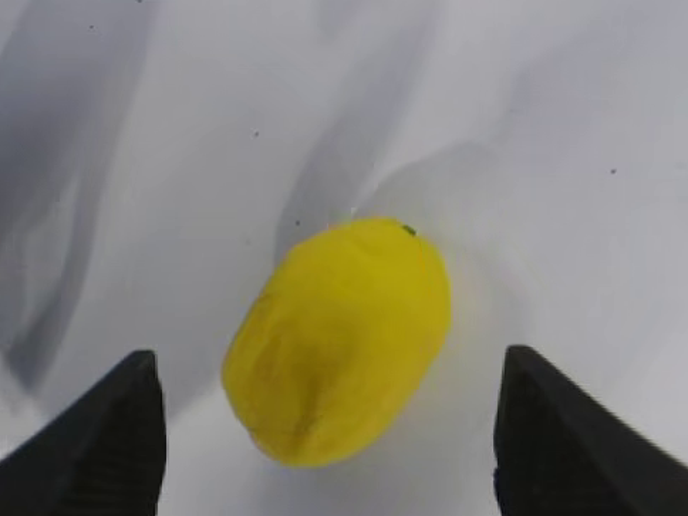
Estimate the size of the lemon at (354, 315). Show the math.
Physical size ≈ 6.7 cm
Edge pixels: (265, 451), (411, 231)
Size in pixels = √((411 − 265)² + (451 − 231)²) = 264 px
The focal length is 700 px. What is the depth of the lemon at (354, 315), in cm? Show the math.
Distance = focal length × physical size ÷ size in pixels = 700 × 6.7 ÷ 264 = 17.8 cm
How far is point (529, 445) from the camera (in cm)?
10.1
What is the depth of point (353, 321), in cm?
16.6
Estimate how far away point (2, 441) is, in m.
0.259
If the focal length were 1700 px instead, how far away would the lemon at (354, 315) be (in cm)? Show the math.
Distance = focal length × physical size ÷ size in pixels = 1700 × 6.7 ÷ 264 = 43.1 cm
